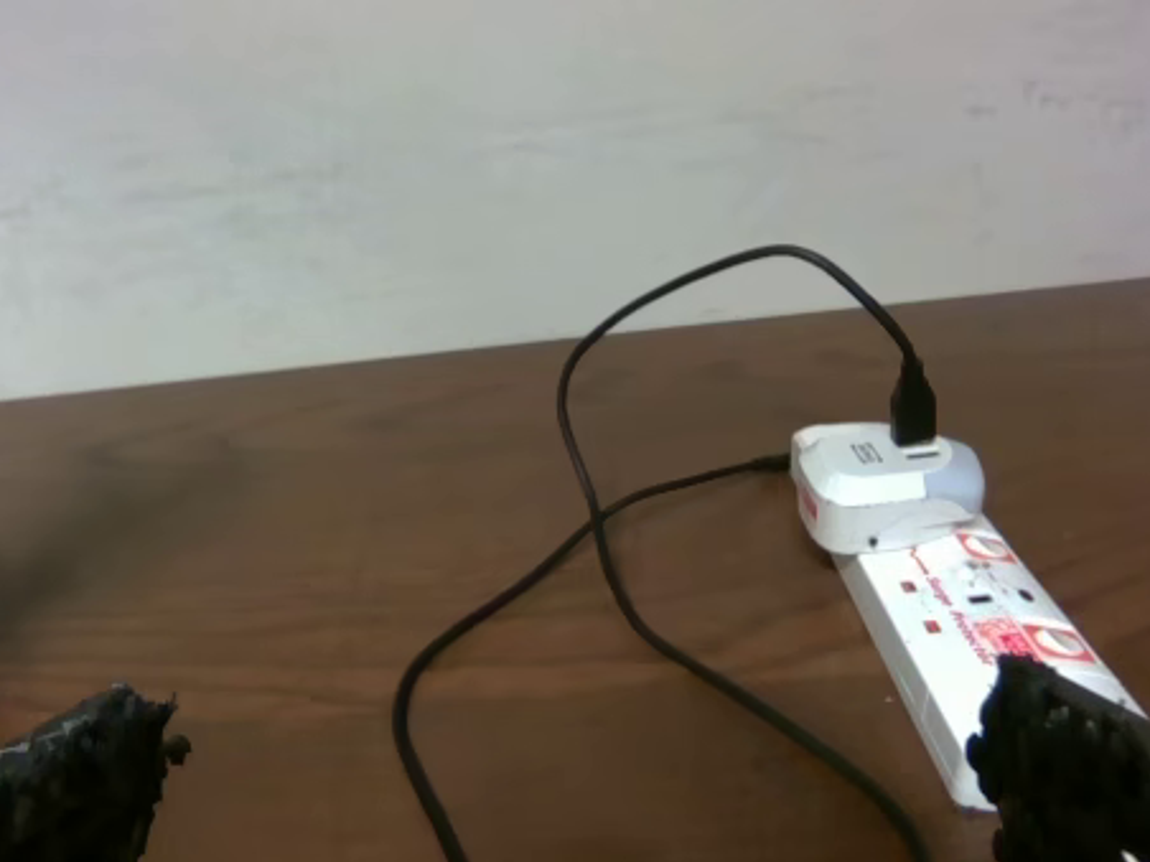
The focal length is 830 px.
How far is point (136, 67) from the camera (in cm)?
51.6
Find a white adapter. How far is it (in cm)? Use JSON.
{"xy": [886, 494], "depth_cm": 31.9}
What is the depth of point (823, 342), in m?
0.558
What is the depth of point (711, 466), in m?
0.444
